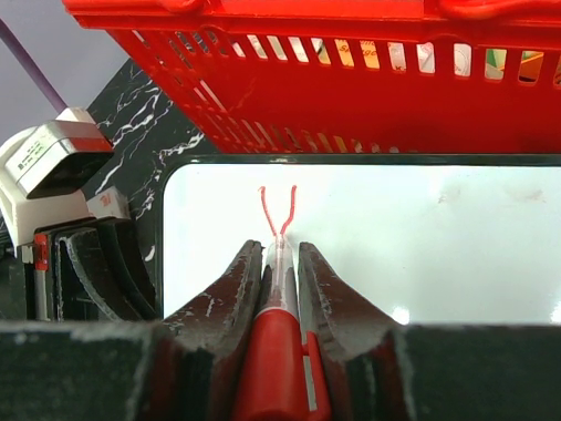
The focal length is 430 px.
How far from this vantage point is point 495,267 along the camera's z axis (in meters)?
0.18

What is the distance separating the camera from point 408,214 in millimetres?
196

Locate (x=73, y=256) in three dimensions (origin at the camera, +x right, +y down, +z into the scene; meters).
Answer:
(-0.112, 0.025, 0.236)

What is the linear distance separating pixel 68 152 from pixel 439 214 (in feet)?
0.62

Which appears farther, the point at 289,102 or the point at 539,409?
the point at 289,102

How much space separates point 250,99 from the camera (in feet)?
1.12

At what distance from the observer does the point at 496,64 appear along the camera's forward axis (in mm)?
215

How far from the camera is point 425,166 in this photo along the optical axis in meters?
0.19

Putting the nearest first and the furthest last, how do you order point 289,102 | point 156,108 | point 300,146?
1. point 289,102
2. point 300,146
3. point 156,108

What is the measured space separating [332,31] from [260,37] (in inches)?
2.40

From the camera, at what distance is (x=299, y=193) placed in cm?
21.8

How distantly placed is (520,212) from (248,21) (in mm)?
173

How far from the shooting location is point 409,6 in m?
0.19

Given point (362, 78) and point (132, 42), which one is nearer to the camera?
point (362, 78)

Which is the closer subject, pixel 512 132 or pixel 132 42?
pixel 512 132

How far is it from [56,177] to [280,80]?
155 mm

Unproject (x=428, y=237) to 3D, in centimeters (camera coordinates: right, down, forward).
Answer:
(6.6, 1.2, 19.3)

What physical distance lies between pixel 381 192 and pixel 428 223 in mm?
25

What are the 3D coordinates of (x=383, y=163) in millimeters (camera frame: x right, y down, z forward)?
(48, -22, 200)

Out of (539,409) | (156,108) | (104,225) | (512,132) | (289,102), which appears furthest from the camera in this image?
(156,108)

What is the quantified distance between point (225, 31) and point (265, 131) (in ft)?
0.43

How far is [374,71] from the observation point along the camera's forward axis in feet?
0.81

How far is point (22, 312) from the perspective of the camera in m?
0.24
